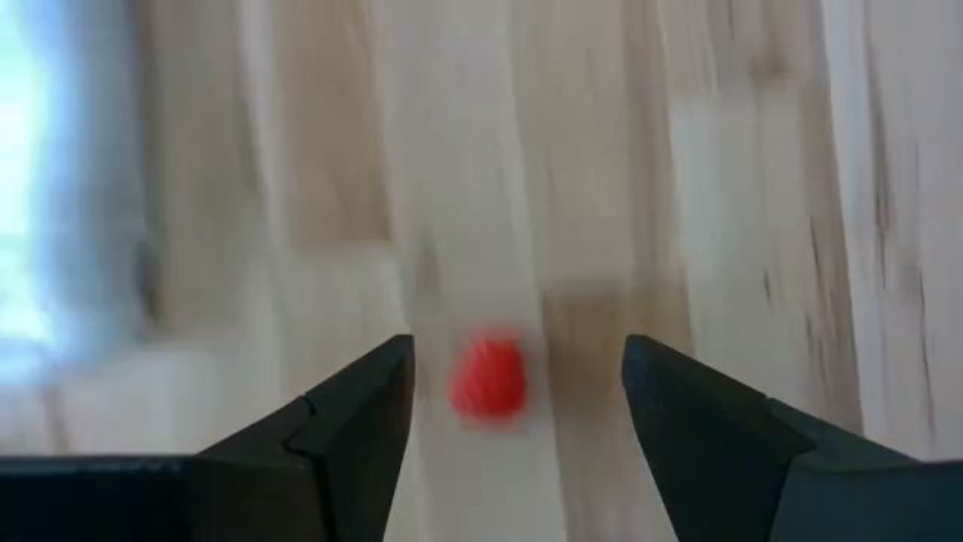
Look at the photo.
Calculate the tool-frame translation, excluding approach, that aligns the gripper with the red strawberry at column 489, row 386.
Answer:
0.9 cm left / 2.2 cm down.
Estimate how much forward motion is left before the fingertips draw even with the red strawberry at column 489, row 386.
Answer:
2.4 cm.
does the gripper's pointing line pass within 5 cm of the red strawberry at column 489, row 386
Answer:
Yes.
